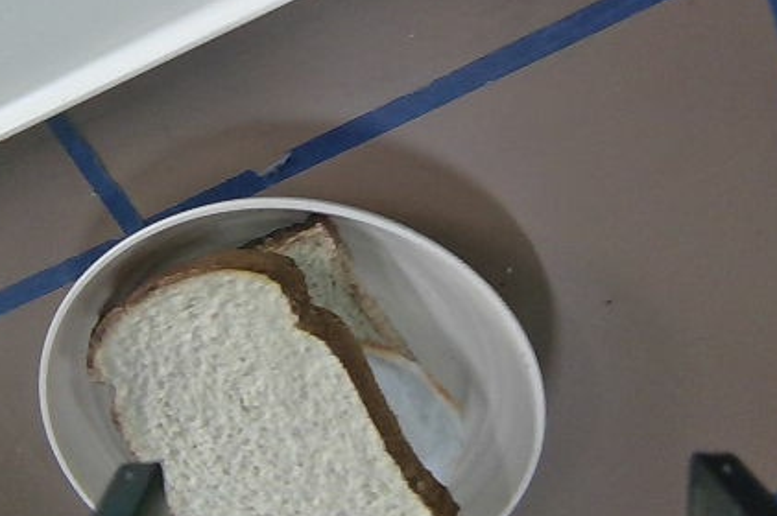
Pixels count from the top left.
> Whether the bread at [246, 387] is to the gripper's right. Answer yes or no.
no
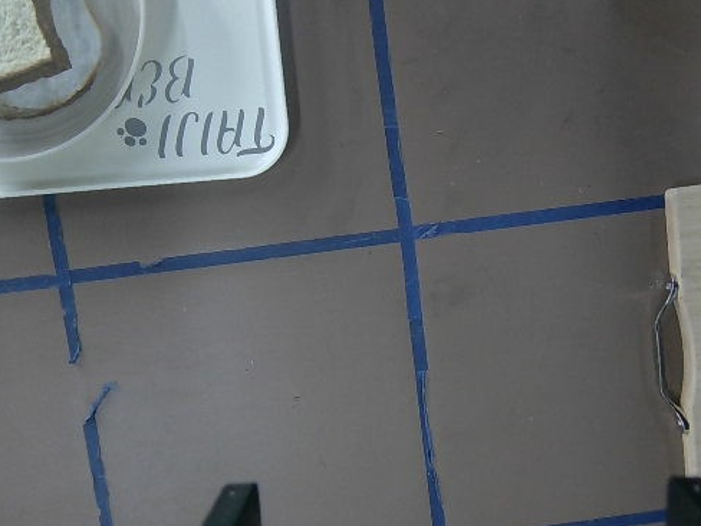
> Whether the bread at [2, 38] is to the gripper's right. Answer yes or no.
no
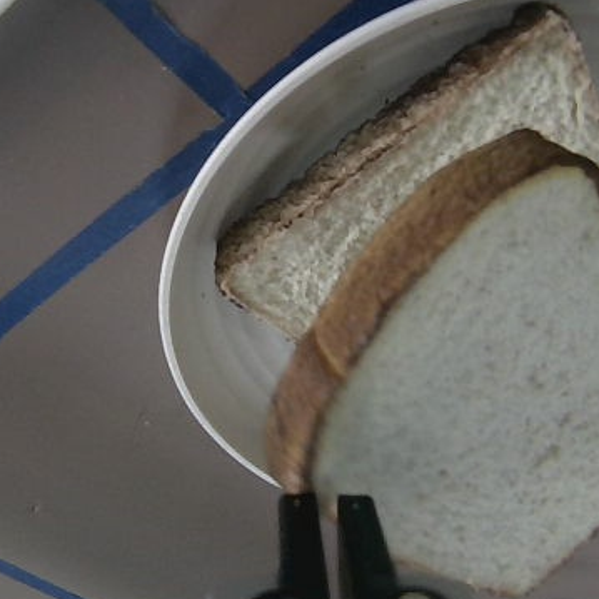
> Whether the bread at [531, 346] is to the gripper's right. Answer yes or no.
yes
